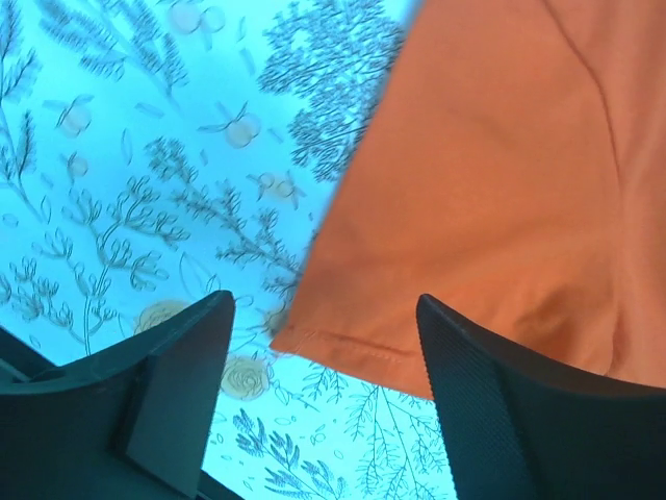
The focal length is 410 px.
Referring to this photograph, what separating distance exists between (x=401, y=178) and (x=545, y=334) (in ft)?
0.370

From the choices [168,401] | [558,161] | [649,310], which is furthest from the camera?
[649,310]

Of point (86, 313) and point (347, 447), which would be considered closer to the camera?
point (86, 313)

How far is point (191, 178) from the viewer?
0.177 meters

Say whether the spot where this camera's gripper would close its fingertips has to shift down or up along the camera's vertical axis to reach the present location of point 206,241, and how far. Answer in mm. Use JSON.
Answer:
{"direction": "up", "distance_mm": 24}

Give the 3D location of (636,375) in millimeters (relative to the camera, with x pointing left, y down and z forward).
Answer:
(-173, 67, 224)

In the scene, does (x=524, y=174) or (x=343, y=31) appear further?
(x=524, y=174)

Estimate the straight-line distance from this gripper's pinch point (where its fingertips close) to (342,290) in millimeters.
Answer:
50

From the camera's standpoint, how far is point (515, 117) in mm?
176

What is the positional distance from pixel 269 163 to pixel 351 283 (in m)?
0.068

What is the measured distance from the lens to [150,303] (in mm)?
195

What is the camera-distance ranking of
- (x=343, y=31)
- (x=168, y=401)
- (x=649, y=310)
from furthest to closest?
(x=649, y=310) → (x=343, y=31) → (x=168, y=401)

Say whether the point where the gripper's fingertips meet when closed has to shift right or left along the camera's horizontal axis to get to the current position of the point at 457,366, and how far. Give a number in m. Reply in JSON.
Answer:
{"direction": "right", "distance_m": 0.035}

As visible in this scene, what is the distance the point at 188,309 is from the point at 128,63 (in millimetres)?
107

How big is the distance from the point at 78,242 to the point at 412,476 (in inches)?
8.69

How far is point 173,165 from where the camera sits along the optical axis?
0.175 meters

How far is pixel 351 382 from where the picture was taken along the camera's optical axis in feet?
0.708

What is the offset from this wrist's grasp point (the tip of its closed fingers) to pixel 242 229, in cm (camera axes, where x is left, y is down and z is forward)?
(3.6, -2.9, 3.7)

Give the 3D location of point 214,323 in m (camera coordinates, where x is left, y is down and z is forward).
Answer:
(0.035, 0.022, 0.131)

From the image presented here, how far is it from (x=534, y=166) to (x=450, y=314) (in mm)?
103

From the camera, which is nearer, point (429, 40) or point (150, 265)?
point (429, 40)

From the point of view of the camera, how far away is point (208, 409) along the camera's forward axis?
0.126m

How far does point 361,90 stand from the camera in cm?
16.9

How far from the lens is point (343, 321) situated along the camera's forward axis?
0.203 meters

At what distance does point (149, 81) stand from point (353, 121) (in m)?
0.085

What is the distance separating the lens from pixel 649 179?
18.8 centimetres

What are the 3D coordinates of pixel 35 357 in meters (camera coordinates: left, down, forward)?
(0.145, 0.052, 0.202)
